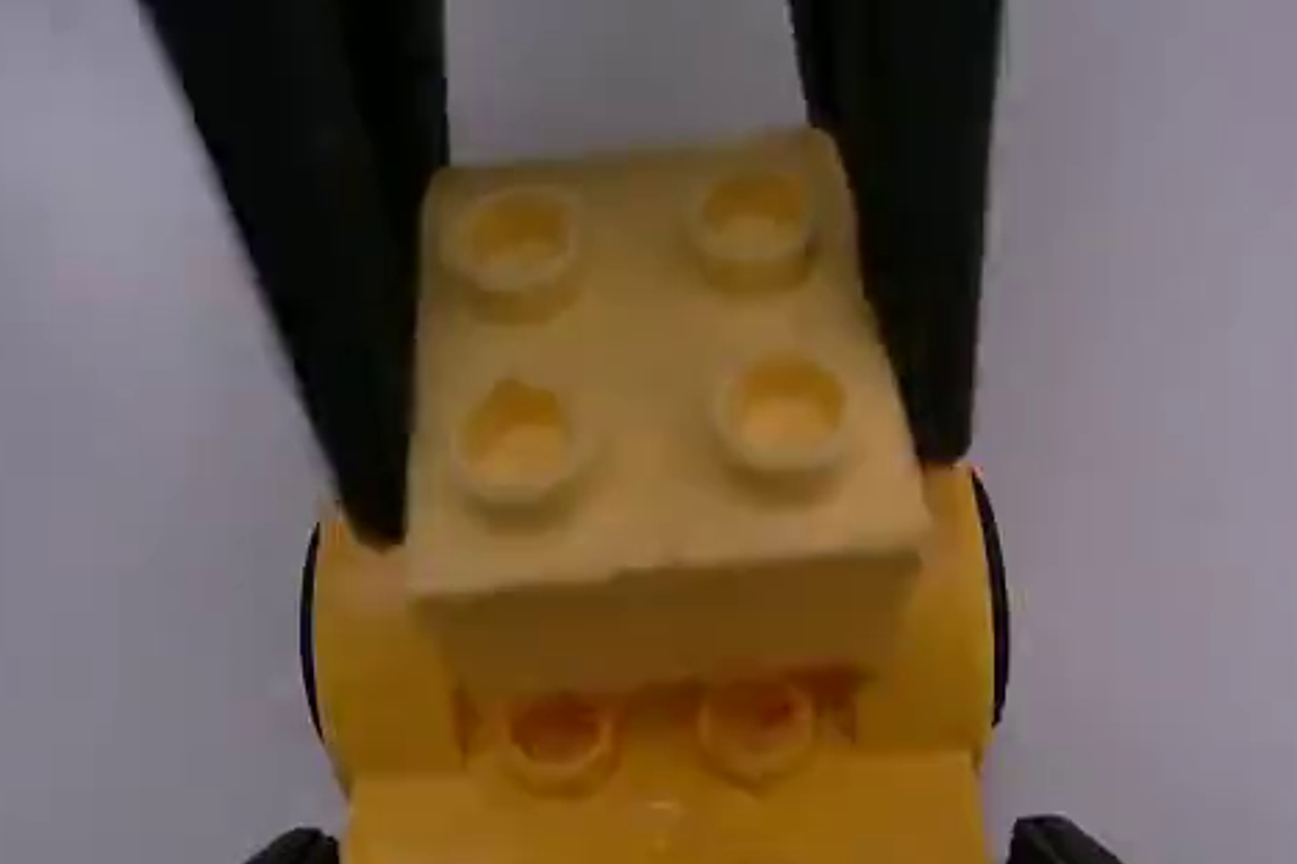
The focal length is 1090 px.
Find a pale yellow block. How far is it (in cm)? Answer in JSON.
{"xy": [667, 568], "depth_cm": 6.8}
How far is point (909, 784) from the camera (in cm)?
8.1
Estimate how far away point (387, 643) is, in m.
0.08
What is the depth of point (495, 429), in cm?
7.3
